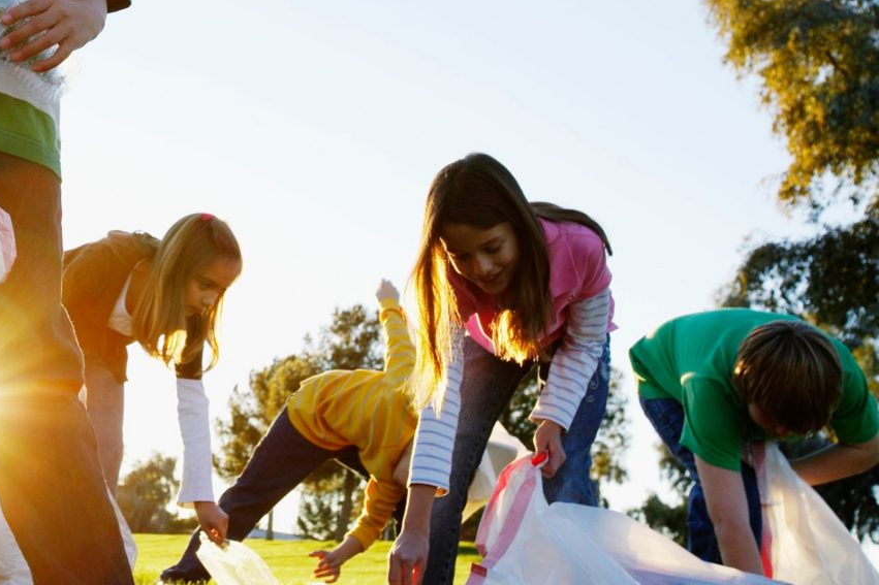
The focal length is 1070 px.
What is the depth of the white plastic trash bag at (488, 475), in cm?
406.2
